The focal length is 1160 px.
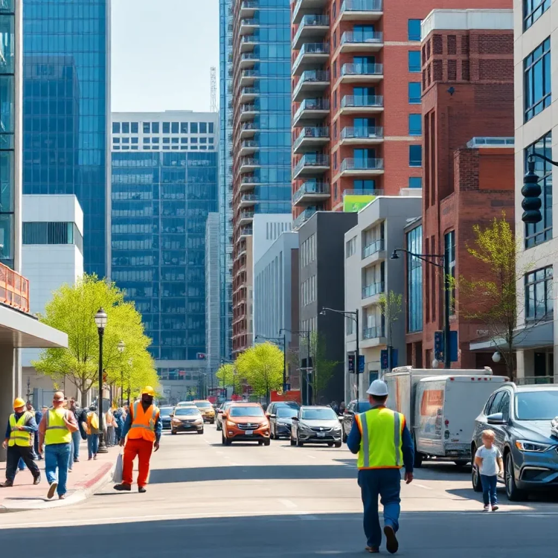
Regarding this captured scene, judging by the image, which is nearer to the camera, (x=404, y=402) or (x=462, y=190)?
(x=404, y=402)

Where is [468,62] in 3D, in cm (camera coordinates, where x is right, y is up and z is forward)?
(1101, 1253, 6744)

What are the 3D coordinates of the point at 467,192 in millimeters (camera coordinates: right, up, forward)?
(9705, 4467, 59781)

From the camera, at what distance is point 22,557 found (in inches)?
462

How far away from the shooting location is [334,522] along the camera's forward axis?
14.9m

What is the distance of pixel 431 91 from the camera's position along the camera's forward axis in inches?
2603

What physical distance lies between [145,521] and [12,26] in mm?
32678

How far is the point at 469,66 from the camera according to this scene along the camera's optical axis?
6725 cm

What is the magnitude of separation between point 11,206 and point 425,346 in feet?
106

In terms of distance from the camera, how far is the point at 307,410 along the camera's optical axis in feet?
149

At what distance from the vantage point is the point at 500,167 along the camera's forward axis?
2359 inches

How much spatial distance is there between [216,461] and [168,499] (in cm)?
1364

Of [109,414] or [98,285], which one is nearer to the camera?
[109,414]

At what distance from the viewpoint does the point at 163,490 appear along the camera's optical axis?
857 inches

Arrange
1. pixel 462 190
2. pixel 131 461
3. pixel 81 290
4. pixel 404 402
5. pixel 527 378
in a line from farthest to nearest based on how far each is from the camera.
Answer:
pixel 81 290 → pixel 462 190 → pixel 527 378 → pixel 404 402 → pixel 131 461

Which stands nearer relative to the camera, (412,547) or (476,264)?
(412,547)

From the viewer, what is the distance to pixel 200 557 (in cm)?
1120

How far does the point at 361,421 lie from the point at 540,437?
7.59 metres

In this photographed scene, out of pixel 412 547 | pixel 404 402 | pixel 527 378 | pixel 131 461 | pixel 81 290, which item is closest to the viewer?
pixel 412 547

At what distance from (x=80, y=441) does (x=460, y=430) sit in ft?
119

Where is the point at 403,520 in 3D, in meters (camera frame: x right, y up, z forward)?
(1.62, -3.14, 15.12)

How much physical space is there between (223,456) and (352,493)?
15447mm

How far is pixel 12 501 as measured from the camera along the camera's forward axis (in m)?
19.8
